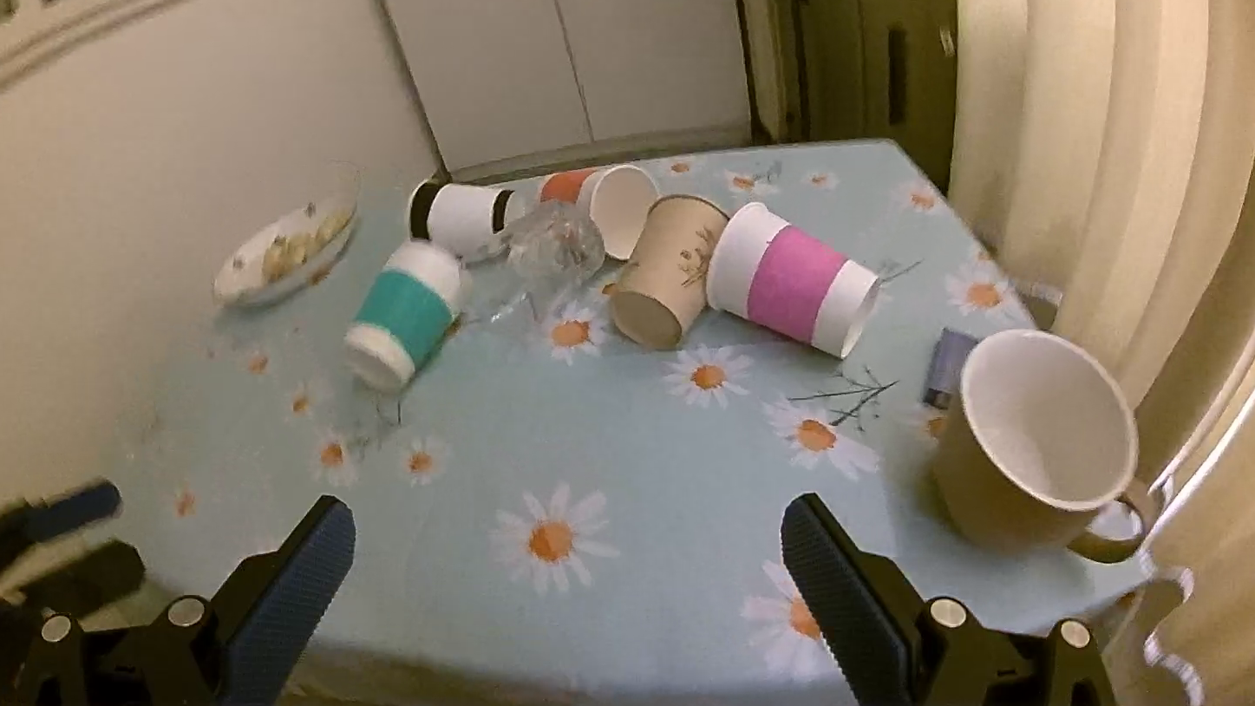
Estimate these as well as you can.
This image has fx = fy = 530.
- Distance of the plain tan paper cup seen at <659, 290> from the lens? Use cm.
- 30.5 cm
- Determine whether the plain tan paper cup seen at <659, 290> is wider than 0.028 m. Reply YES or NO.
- YES
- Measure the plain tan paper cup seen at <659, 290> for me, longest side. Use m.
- 0.104 m
